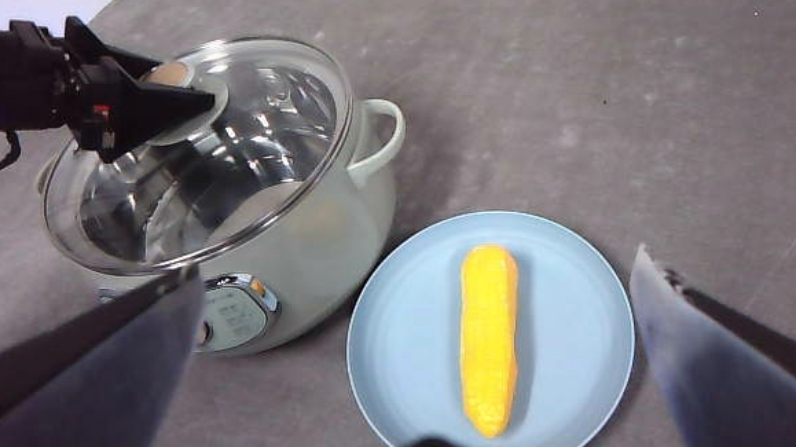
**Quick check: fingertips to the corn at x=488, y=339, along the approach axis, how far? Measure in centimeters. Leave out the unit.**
22.4

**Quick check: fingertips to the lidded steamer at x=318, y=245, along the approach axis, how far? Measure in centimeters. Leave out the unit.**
26.3

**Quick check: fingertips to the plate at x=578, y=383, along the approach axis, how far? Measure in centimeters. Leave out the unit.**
21.3

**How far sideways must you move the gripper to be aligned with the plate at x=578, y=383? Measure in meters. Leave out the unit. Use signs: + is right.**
+0.103

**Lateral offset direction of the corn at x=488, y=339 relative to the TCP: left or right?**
right

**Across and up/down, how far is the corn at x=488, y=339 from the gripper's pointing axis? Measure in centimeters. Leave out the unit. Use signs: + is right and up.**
+4.4, -18.8

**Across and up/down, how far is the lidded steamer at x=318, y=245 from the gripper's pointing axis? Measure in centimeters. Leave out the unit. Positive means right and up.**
-7.2, -13.9

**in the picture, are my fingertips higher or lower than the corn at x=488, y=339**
higher

